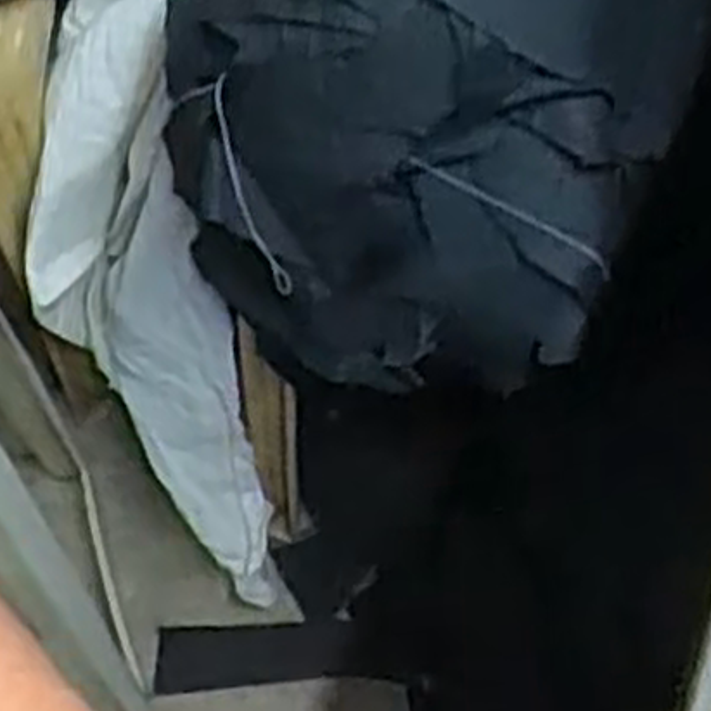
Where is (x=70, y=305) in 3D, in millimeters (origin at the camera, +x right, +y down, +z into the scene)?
(-229, -40, 1087)

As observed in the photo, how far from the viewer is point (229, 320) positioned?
100.4 centimetres

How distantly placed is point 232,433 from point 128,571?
19.0 centimetres

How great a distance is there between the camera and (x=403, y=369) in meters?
0.831

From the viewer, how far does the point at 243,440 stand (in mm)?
1096

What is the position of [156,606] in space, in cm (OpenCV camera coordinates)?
(-17.6, 22.2, 119.3)

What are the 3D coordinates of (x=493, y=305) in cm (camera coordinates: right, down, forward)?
(7.7, -2.8, 78.1)

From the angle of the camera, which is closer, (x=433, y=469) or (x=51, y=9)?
(x=51, y=9)

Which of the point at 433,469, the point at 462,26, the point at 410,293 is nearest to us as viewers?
the point at 462,26

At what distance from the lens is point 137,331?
1057 mm

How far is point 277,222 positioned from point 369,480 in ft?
1.321

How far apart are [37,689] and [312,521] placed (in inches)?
35.79

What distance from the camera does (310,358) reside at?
87.4cm

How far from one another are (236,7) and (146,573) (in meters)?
0.570

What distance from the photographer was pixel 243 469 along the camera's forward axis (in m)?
1.117

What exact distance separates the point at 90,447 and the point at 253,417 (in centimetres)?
23.1

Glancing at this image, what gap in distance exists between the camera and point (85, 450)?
1.257 metres

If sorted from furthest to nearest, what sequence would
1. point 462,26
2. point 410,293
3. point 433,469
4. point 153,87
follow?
1. point 433,469
2. point 153,87
3. point 410,293
4. point 462,26

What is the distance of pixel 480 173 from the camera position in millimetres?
755

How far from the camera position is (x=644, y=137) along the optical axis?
0.739 metres

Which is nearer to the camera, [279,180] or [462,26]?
[462,26]

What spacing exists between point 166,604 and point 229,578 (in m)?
0.074

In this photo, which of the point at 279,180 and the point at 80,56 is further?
the point at 80,56
